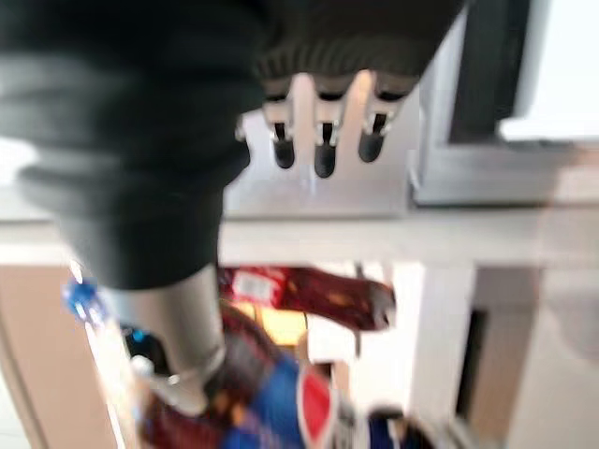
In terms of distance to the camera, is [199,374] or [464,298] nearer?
[199,374]

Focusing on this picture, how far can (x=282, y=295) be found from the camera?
1.054ft

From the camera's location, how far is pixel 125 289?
76mm

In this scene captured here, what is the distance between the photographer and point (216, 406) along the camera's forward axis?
139 millimetres

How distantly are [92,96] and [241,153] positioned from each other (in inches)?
1.29

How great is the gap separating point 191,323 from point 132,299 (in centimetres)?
2.0

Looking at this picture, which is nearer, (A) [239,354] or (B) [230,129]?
(B) [230,129]

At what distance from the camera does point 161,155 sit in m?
0.055

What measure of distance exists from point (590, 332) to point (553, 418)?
0.117 meters

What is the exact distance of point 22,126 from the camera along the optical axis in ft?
0.159

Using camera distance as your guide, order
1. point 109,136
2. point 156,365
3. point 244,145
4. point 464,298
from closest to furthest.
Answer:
point 109,136, point 244,145, point 156,365, point 464,298

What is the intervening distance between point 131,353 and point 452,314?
26.5 centimetres

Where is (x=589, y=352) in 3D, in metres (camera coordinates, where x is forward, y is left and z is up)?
(0.288, -0.301, -0.112)

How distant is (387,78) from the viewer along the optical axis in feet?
0.292

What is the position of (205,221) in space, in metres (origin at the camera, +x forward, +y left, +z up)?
(0.074, 0.020, 0.004)

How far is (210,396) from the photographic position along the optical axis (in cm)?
12.9

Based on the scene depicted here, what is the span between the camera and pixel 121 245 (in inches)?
2.61

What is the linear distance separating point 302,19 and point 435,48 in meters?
0.039

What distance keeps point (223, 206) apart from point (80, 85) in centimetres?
4.3

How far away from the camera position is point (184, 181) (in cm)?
6.3

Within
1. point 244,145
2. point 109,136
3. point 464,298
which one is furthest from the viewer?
point 464,298

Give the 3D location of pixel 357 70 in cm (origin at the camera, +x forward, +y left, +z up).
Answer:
(8.3, -2.0, 4.7)
